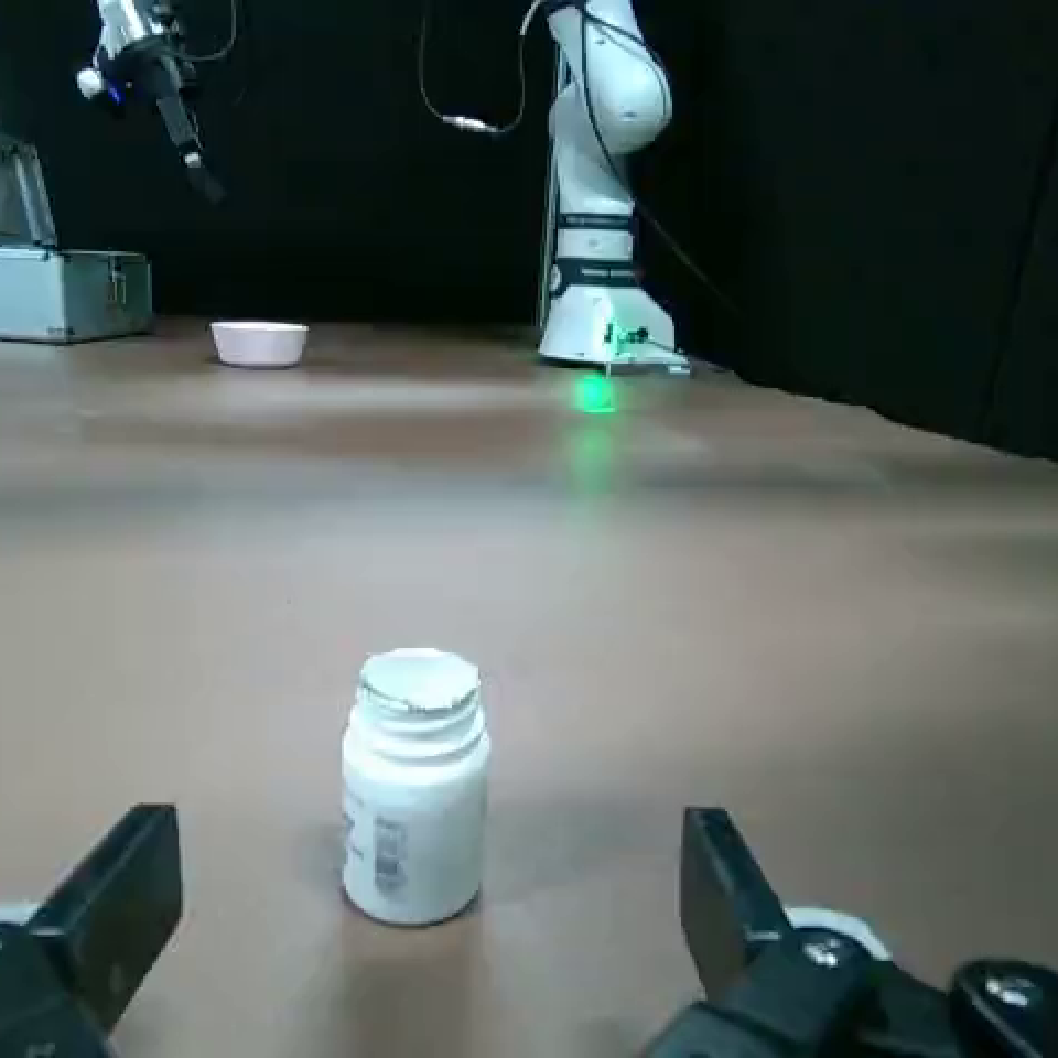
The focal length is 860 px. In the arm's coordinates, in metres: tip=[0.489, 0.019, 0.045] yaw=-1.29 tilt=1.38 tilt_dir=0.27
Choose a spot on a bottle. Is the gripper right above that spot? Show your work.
Bottle: at (417, 748)
Where the gripper would land: (433, 1009)
Offset right in the image ≈ -0.005 m
Offset up in the image ≈ 0.024 m
Image right, in the arm's axes = (cos(yaw), sin(yaw)) = (cos(-1.29), sin(-1.29)) = (0.277, -0.961)
Image up, in the arm's axes = (-sin(yaw), cos(yaw)) = (0.961, 0.277)
Move = offset right · image right + offset up · image up = -0.005 · (0.277, -0.961) + 0.024 · (0.961, 0.277) = (0.022, 0.011) m
Goal = tip + move = (0.489, 0.019) + (0.022, 0.011) = (0.511, 0.030) m
Length of the move = √(0.022² + 0.011²) = 0.025 m
Lined up (within 0.02 m)? 0.025 ≥ 0.02, so no
